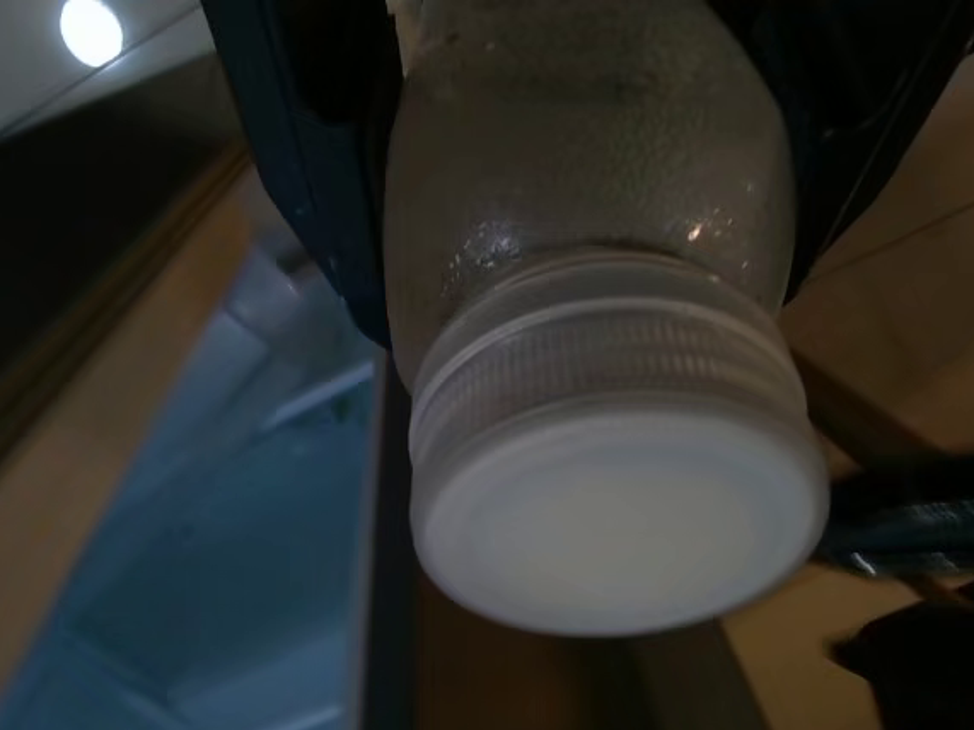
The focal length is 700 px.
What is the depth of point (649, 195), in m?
0.062
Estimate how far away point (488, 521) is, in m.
0.062
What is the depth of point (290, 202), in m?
0.070
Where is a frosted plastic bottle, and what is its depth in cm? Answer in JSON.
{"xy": [618, 461], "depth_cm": 5.8}
